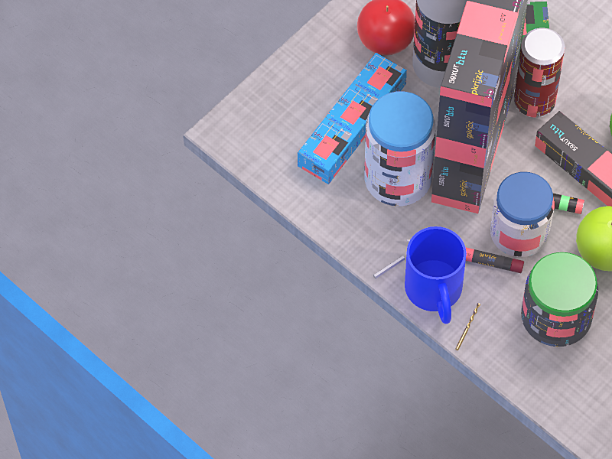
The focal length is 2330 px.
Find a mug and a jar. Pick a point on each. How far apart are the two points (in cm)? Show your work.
Mug: at (435, 270), depth ≈ 282.8 cm
Jar: at (399, 148), depth ≈ 274.8 cm
Difference in the image plane ≈ 15.2 cm
Depth difference = 282.8 - 274.8 = 8.0 cm
Straight-line distance = √(difference in the image plane² + depth difference²) = √(15.2² + 8.0²) = 17.2 cm
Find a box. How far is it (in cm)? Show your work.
Pixel: (349, 119)
Edge pixels: (309, 173), (394, 63)
Size in pixels = √((394 - 309)² + (173 - 63)²) = 139 px
Actual size ≈ 18.1 cm
Distance from the camera = focal length · actual size / size in pixels = 2330 · 18.1 / 139 = 303.4 cm
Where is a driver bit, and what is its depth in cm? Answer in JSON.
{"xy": [389, 267], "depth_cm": 282.9}
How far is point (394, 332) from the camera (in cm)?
377.6
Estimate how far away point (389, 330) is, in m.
3.78
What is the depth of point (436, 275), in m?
2.83
